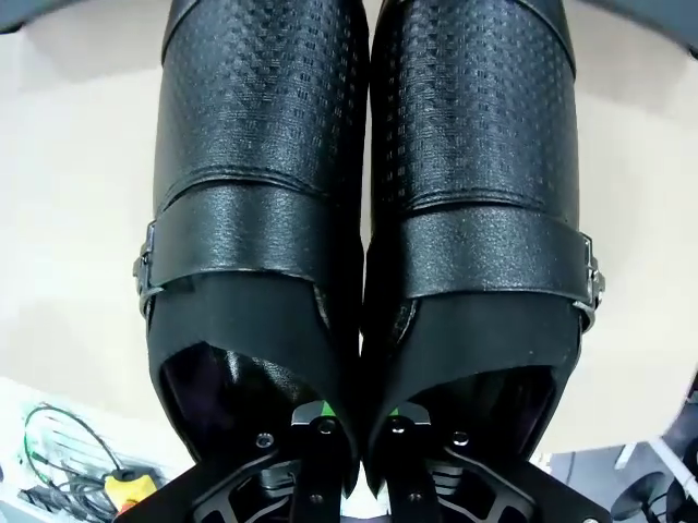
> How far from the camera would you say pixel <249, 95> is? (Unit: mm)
103 mm
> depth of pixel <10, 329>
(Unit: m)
0.303 m
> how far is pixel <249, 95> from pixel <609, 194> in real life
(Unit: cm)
26.2 cm
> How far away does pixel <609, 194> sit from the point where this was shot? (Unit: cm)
24.5 cm
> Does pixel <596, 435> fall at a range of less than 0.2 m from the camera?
nope
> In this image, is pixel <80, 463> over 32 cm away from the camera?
yep
